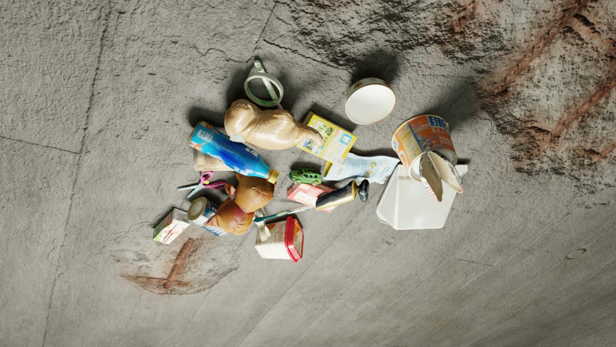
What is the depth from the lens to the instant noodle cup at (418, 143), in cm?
110.8
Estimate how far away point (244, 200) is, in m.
1.104
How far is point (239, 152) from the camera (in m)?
0.988
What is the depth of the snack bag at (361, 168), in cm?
118.3
